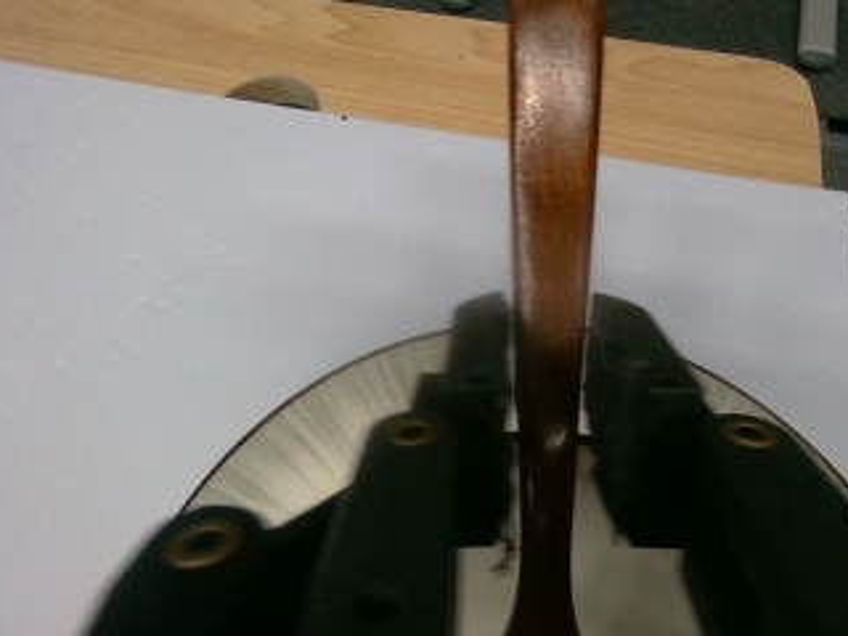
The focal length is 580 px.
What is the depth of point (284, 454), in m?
0.150
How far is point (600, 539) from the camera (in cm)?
13.8
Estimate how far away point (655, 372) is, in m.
0.080
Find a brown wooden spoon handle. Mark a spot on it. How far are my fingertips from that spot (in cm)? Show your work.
Where the fingertips would meet: at (534, 351), depth ≈ 11.2 cm
Brown wooden spoon handle: at (549, 343), depth ≈ 8.8 cm
Ahead = object depth - fingertip depth = 8.8 - 11.2 = -2.4 cm
Right of the fingertips ≈ 0.0 cm
Down from the fingertips ≈ -0.3 cm
Total distance = sqrt(ahead^2 + right^2 + down^2) = sqrt((-2.4)^2 + 0.0^2 + (-0.3)^2) = 2.4 cm
